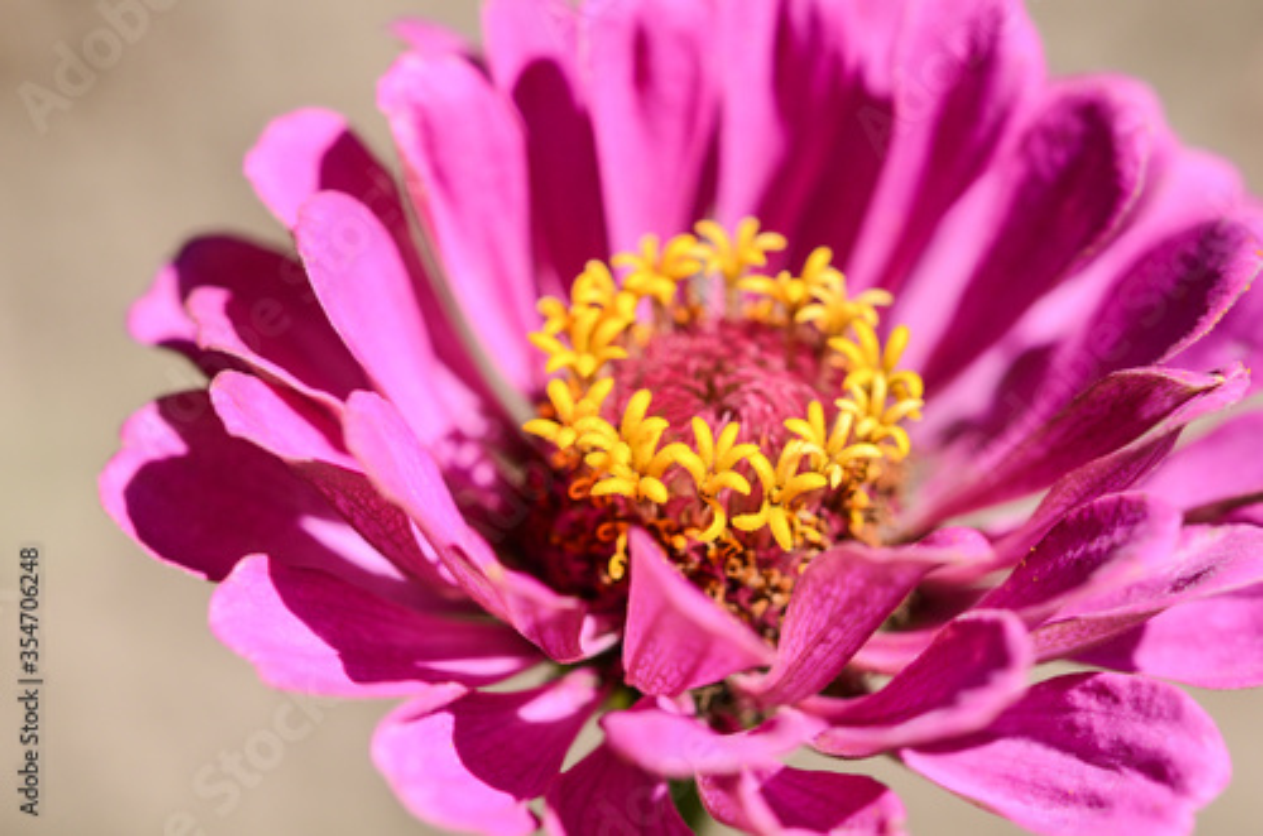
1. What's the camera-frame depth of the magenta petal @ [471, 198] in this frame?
approximately 11.5 cm
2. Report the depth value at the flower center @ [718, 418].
approximately 10.8 cm
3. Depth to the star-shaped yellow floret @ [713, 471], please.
approximately 10.5 cm
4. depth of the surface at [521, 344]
approximately 12.1 cm
